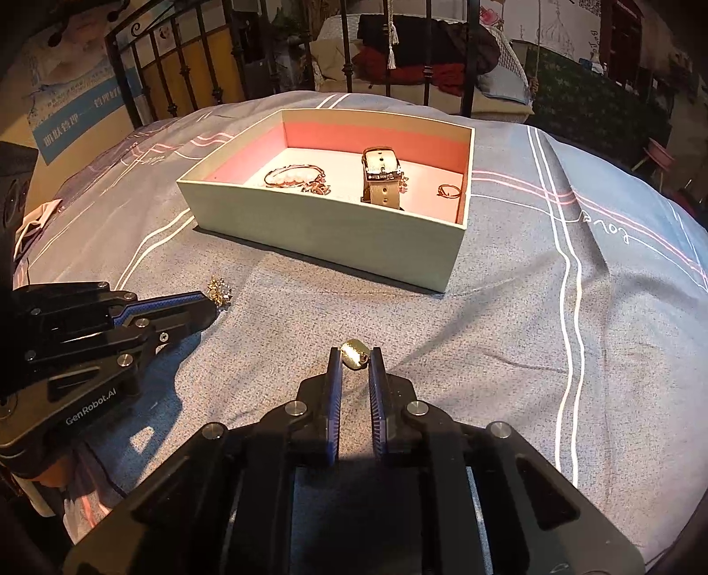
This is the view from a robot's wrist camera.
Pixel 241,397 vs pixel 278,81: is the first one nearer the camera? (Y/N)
Y.
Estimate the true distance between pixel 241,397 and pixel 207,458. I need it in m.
About 0.062 m.
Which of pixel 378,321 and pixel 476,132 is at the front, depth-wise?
Pixel 378,321.
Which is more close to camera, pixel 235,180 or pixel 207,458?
Pixel 207,458.
